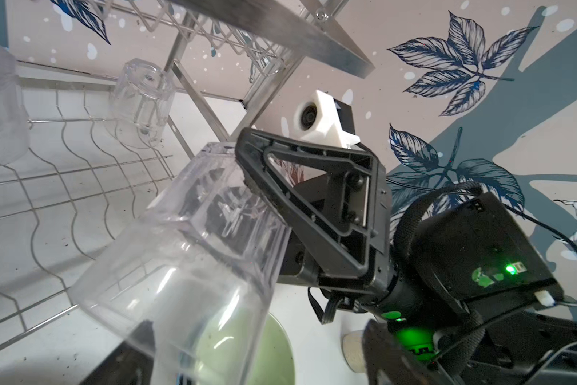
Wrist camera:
Fingertips to the dish rack seen at 12,227, what's the distance? Give it in cm. Digits only. 32
